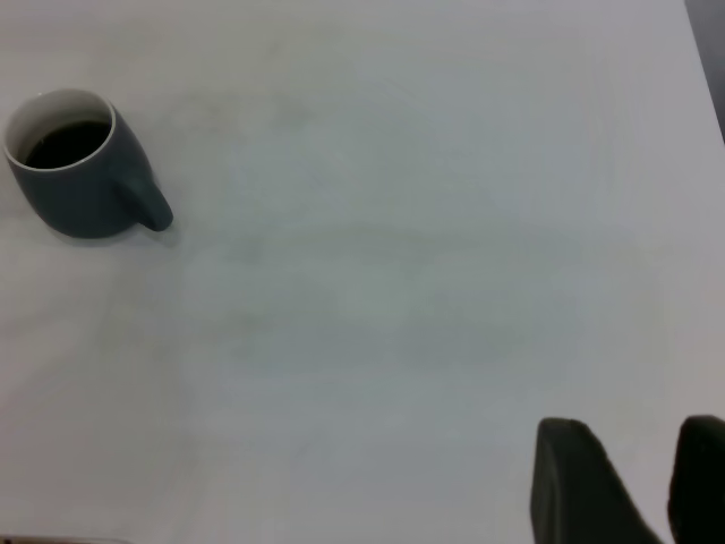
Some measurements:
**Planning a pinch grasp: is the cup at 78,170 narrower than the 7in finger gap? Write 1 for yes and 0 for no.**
1

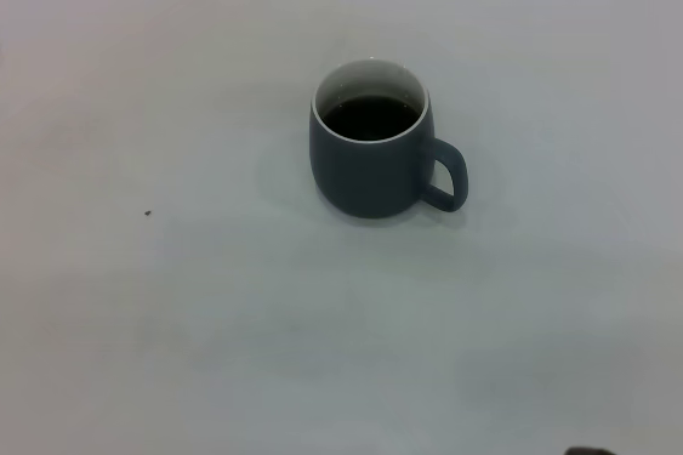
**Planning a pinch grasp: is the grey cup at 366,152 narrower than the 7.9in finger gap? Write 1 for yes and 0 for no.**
1

